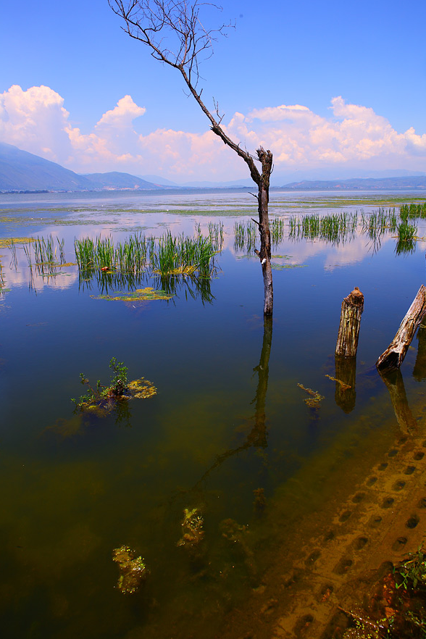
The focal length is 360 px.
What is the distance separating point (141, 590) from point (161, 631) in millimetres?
301

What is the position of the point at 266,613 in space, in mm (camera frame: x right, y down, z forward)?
(341, 1858, 2240)

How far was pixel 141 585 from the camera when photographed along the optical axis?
2462 millimetres

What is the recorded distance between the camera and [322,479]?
3342 mm

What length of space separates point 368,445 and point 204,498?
73.5 inches

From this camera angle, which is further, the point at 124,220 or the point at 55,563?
the point at 124,220

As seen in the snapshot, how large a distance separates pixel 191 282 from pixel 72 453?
7.85 m

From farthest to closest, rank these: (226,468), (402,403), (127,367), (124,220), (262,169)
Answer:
(124,220) → (262,169) → (127,367) → (402,403) → (226,468)

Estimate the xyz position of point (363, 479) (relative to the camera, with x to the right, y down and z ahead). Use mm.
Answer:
(1401, 1487, 3299)

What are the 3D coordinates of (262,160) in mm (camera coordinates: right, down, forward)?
(984, -3158, 7059)

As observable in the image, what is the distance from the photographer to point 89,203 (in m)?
53.3

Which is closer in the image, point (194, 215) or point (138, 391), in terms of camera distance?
point (138, 391)

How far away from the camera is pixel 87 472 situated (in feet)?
11.6

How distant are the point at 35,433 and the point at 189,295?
6.29 metres

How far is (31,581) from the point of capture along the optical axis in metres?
2.52

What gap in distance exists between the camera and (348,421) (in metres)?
4.25

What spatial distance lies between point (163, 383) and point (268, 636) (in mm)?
3394

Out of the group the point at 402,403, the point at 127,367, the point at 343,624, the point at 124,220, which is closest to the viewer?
the point at 343,624

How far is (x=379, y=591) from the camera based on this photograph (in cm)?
225

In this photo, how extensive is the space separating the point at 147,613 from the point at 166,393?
2.77 meters

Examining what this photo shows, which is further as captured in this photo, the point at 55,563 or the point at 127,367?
the point at 127,367

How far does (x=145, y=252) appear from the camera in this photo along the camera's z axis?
42.7 ft

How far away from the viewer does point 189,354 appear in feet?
20.2
